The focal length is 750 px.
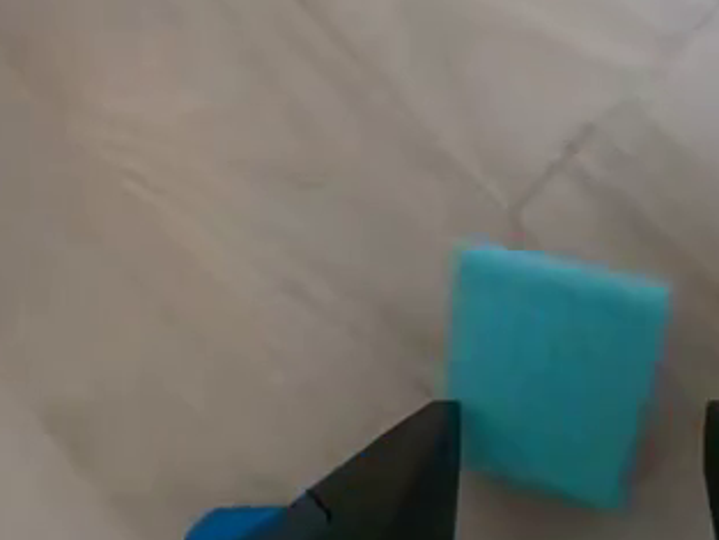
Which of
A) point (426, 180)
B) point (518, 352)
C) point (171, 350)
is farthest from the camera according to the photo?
point (171, 350)

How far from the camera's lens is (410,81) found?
126 mm

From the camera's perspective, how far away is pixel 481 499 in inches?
4.95

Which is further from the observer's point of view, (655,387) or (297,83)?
(297,83)

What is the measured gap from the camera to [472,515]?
127 millimetres

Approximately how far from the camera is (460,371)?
4.34 inches

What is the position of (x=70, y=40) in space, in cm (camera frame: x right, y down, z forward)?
(-5.2, -4.2, 15.2)

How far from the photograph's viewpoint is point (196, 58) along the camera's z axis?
5.58 inches

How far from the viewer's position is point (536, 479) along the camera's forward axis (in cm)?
10.8

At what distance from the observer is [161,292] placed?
0.148 m

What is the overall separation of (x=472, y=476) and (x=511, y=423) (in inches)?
0.90

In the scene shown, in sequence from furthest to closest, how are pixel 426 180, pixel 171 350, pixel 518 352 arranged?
pixel 171 350 > pixel 426 180 > pixel 518 352

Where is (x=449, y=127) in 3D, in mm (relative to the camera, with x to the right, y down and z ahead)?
(15, -23, 124)

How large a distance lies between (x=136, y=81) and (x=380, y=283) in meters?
0.059

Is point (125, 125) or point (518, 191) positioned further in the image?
point (125, 125)

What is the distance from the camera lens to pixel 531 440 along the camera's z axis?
10.6cm

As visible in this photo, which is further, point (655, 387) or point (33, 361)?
point (33, 361)

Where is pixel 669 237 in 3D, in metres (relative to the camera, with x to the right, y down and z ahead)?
(0.048, -0.005, 0.110)

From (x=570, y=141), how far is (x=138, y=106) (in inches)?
3.12

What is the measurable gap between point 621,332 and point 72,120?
0.110 meters

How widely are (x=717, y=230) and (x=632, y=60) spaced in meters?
0.030

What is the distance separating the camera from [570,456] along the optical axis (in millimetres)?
105
